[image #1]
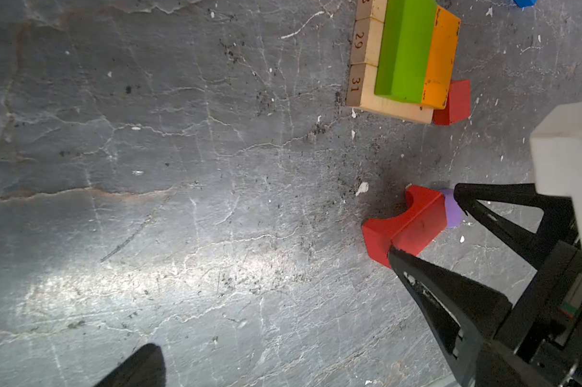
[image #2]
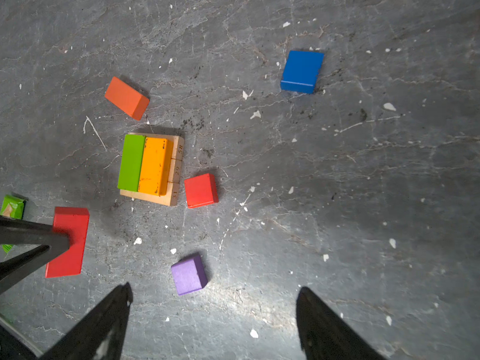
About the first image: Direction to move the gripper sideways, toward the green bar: right.
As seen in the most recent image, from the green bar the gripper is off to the right.
